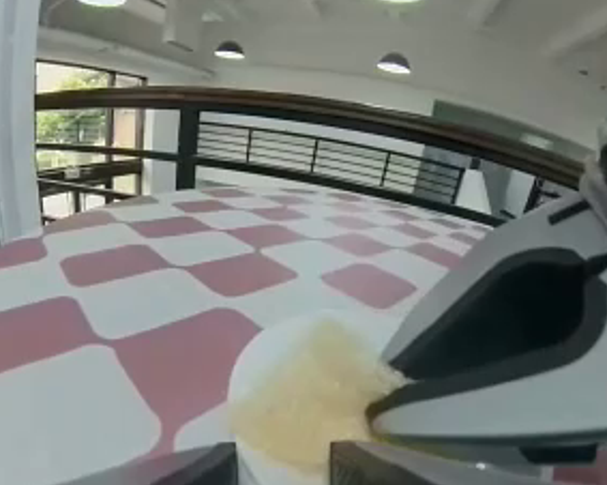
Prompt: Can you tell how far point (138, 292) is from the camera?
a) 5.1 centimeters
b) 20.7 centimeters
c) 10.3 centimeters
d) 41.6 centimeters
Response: b

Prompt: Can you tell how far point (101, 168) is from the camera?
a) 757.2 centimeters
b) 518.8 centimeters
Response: b

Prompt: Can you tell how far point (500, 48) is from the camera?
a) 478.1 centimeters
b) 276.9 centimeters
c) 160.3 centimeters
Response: a

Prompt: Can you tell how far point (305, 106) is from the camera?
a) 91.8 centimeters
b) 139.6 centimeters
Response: a

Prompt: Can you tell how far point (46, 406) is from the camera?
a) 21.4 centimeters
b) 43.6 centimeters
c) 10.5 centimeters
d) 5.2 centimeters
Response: c

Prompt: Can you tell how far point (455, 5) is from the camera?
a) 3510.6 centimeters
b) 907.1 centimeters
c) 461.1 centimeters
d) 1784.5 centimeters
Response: c

